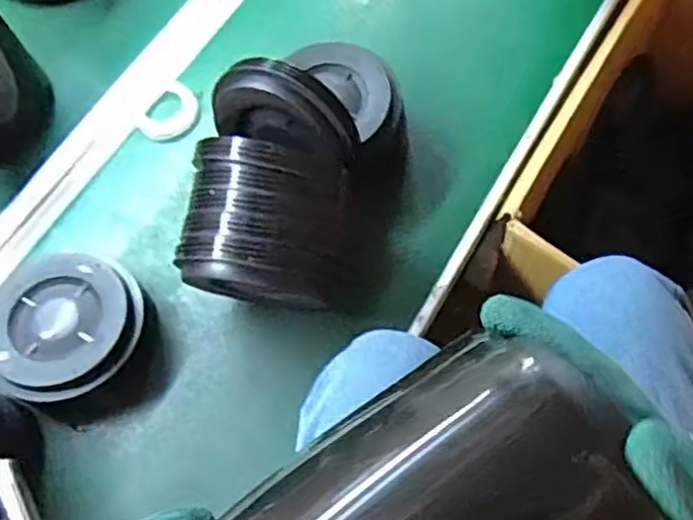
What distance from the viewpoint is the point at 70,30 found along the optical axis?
30.79 inches

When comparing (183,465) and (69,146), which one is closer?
(183,465)

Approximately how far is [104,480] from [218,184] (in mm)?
240

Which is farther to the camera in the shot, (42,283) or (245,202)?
(42,283)

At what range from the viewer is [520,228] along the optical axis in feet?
1.977

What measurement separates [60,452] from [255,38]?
440mm

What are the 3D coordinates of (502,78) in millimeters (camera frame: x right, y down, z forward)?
(157, -180, 699)

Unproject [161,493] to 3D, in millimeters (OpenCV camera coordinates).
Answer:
(-135, 176, 553)

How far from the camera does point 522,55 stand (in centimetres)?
70.8

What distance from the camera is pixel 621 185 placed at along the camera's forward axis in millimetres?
838

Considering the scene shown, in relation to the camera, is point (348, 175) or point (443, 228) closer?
point (348, 175)

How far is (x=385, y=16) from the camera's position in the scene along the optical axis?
0.791 meters

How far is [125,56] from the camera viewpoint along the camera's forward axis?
0.778 metres

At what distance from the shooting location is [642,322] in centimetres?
43.7

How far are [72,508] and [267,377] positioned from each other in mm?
167

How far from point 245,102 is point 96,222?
0.652 ft

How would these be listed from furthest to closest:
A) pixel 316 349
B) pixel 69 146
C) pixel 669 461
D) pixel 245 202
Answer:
pixel 69 146 > pixel 316 349 > pixel 245 202 > pixel 669 461

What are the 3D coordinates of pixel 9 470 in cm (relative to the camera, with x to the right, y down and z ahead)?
(-22.8, 14.6, 52.4)

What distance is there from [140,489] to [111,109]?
35.8 cm

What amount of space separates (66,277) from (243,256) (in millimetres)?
168

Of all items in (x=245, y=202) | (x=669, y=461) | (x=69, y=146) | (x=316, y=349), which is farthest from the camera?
(x=69, y=146)

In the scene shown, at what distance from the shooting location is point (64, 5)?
0.790 m

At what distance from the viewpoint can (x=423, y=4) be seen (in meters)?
0.795
